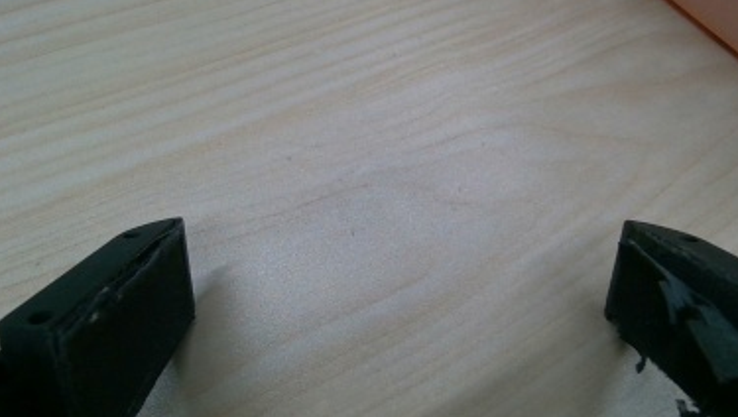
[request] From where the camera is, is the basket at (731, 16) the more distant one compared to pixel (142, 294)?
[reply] yes
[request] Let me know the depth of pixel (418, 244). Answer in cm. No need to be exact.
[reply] roughly 11 centimetres
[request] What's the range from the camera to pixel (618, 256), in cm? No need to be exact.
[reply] roughly 8 centimetres
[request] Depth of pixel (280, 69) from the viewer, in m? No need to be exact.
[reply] roughly 0.13 metres
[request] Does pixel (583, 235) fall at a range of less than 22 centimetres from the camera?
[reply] yes
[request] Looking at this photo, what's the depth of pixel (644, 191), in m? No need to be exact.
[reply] roughly 0.12 metres
